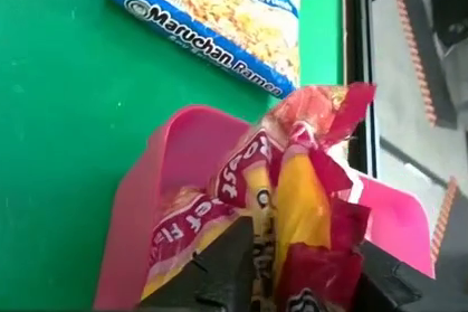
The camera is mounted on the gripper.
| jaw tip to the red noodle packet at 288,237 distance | 1.0 in. |
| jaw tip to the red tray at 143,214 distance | 2.2 in. |
